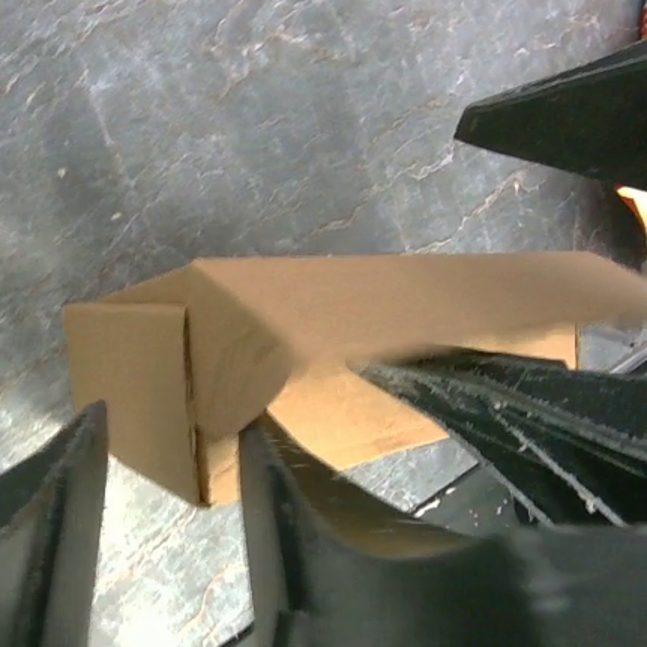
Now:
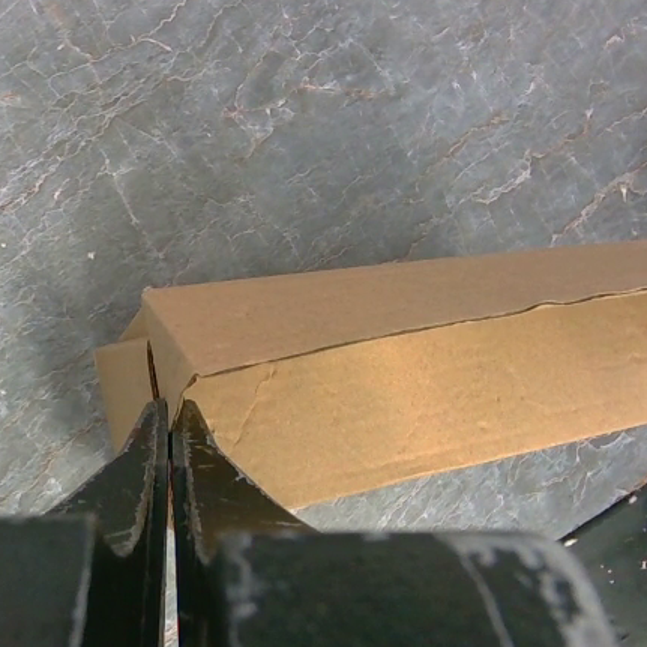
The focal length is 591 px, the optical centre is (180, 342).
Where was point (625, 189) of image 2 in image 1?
[517, 185]
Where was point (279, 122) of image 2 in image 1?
[254, 66]
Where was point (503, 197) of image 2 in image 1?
[430, 176]
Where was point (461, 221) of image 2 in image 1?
[397, 192]
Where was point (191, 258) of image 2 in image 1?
[161, 191]
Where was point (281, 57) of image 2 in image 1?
[261, 0]
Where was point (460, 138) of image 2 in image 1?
[402, 114]
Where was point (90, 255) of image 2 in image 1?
[61, 172]
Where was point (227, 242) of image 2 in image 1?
[197, 179]
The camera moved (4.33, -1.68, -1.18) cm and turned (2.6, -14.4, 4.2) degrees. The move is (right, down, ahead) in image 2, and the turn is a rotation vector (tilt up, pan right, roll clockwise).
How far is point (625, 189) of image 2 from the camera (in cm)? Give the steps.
In image 1: (517, 185)
Lens distortion: small
Without the rotation = (517, 185) rotated by (-2.6, 14.4, -4.2) degrees = (730, 150)
Disparity in x = 730 - 625 = 105 px
Pixels from centre = 730 - 180 = 550 px
Depth = (focal length * move right - pixels from centre * move ahead) / disparity = (591 * 4.33 - 550 * (-1.18)) / 105 = (2559.03 - (-649)) / 105 = 3208.03 / 105 = 30.6 cm
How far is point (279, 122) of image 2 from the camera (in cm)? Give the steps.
In image 1: (254, 66)
Lens distortion: small
Without the rotation = (254, 66) rotated by (-2.6, 14.4, -4.2) degrees = (389, 72)
Disparity in x = 389 - 279 = 110 px
Pixels from centre = 389 - 180 = 209 px
Depth = (focal length * move right - pixels from centre * move ahead) / disparity = (591 * 4.33 - 209 * (-1.18)) / 110 = (2559.03 - (-246.62)) / 110 = 2805.65 / 110 = 25.5 cm
